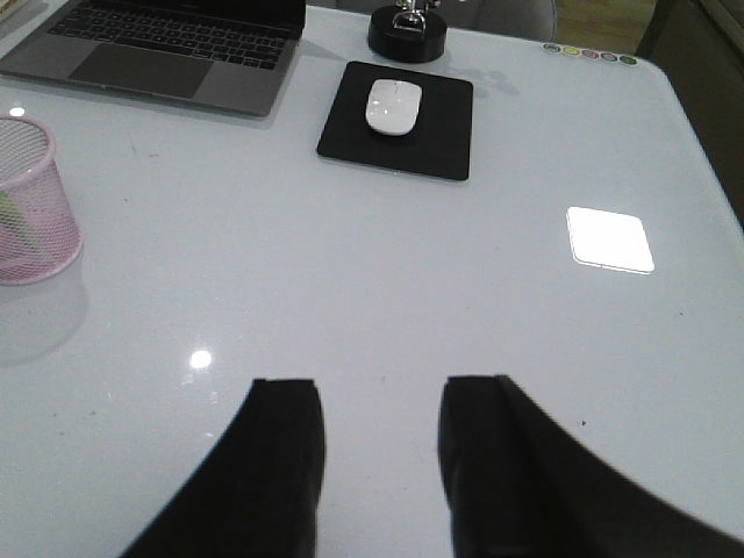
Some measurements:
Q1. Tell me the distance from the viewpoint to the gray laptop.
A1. about 70 cm

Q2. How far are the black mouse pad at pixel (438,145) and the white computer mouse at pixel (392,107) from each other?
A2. about 7 cm

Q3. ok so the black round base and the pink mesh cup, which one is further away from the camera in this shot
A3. the black round base

